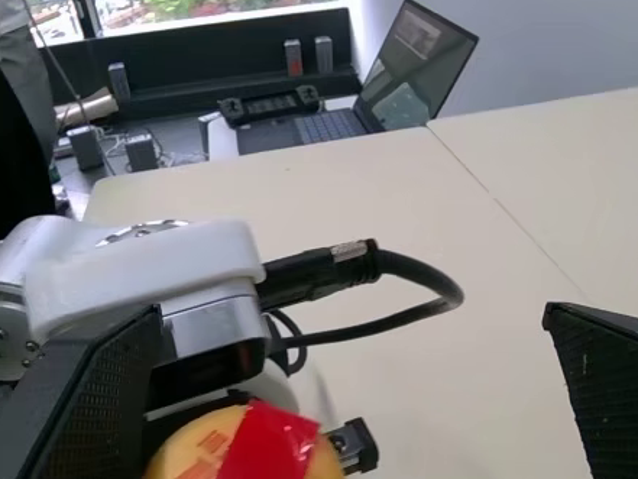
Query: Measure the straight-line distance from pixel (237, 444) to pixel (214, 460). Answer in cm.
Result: 0.4 centimeters.
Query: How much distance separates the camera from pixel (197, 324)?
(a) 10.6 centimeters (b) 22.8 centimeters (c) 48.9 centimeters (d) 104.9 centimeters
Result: a
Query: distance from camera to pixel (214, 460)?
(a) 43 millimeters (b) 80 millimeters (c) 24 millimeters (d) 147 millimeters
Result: b
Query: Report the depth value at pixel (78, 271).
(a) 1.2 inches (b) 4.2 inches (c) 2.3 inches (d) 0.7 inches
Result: b
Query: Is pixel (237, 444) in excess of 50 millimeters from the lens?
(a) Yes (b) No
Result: a
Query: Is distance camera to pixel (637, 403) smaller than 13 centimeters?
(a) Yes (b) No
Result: a
